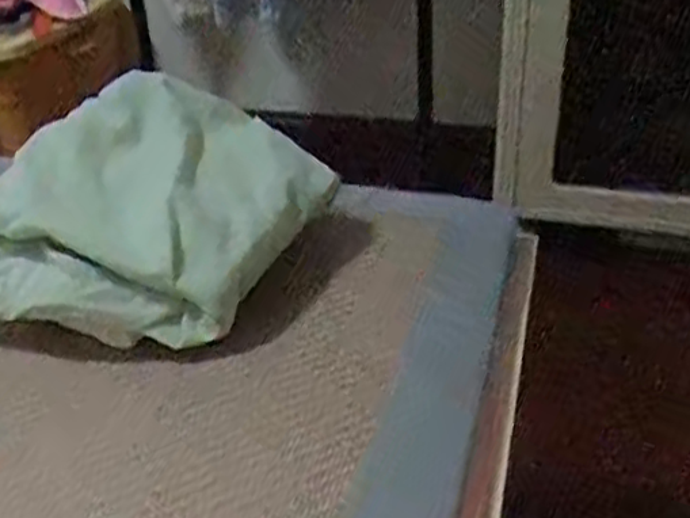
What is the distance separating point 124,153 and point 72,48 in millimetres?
1223

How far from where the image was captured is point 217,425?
0.499 meters

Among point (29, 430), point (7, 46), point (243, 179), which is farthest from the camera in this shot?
point (7, 46)

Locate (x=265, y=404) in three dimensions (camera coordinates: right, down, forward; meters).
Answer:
(-0.050, 0.091, 0.512)

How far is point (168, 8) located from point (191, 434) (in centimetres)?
136.0

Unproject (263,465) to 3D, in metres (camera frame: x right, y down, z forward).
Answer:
(-0.047, 0.119, 0.470)

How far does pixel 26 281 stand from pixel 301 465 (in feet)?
0.781

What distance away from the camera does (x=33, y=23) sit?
1.670 m

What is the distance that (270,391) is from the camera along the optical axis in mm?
522

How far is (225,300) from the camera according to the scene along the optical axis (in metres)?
0.540

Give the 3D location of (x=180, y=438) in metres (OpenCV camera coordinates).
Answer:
(-0.099, 0.109, 0.493)

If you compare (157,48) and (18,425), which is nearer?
(18,425)

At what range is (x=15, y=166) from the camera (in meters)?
0.578

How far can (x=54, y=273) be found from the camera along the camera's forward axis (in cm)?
55.3

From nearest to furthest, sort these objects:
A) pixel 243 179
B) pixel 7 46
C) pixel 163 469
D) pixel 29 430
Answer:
1. pixel 163 469
2. pixel 29 430
3. pixel 243 179
4. pixel 7 46

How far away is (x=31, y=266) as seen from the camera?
1.823 feet

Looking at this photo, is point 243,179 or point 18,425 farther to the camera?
point 243,179

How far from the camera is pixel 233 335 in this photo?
562mm

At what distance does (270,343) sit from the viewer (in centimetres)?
55.9

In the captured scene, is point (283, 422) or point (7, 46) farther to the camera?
point (7, 46)

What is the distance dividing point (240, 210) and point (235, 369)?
11.3cm

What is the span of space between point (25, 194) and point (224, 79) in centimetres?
114.3

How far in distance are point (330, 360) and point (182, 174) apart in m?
0.172
